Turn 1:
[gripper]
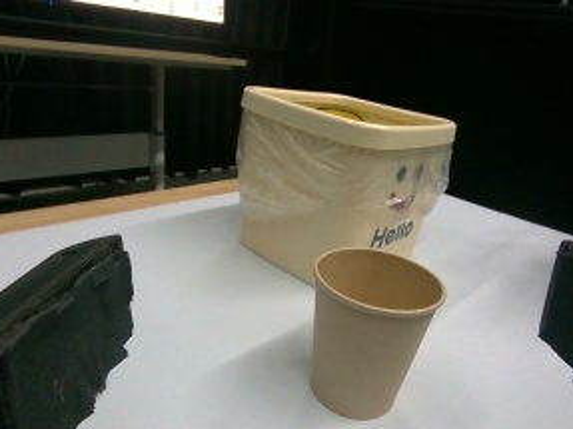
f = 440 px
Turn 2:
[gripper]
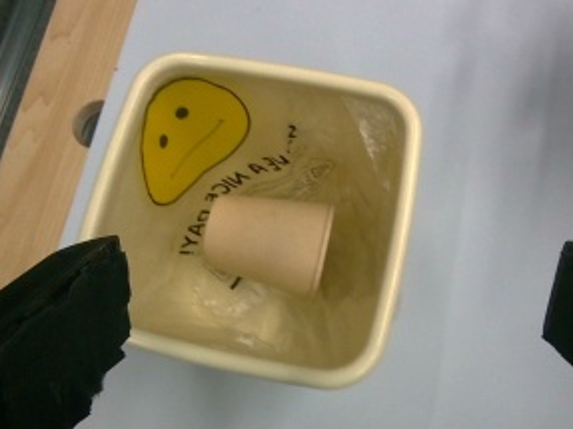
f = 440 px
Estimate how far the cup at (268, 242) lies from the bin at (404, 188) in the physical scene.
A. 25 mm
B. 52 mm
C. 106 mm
C. 106 mm
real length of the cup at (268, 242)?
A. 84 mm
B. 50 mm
A. 84 mm
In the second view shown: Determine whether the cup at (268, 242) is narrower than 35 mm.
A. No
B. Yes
A. No
